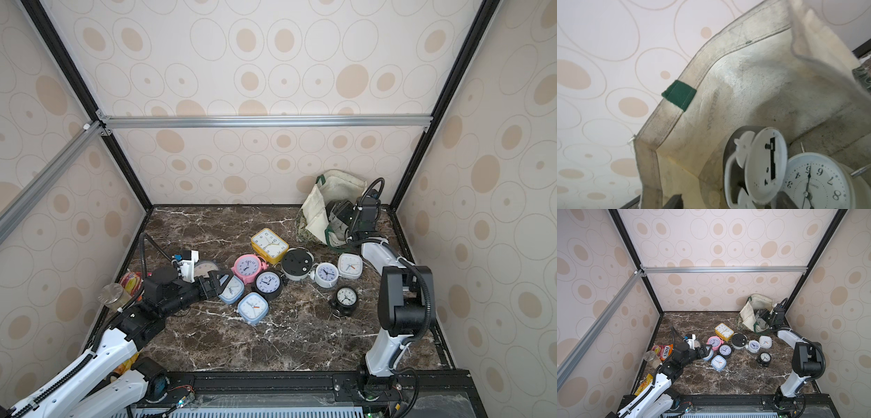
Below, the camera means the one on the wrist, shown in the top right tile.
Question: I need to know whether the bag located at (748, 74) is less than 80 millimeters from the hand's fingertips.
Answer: no

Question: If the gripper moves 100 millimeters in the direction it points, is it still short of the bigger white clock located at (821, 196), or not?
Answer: no

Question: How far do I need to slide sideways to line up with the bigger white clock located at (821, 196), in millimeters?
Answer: right by 104

